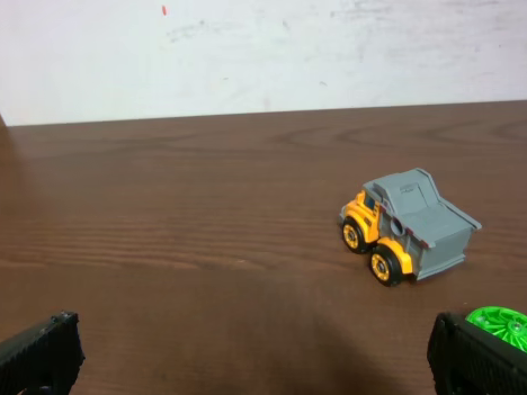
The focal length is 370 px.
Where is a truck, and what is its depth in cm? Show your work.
Location: (405, 226)
Edges: (362, 187), (446, 269)
Apparent span = √((446 - 362)² + (269 - 187)²) = 117 px
True span ≈ 8.9 cm
Depth = focal length × true span / apparent span = 370 × 8.9 / 117 = 28.1 cm
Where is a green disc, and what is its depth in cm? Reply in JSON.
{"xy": [508, 324], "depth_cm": 23.3}
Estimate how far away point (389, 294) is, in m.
0.292
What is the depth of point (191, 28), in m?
0.542
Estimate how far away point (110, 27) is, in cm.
55.5
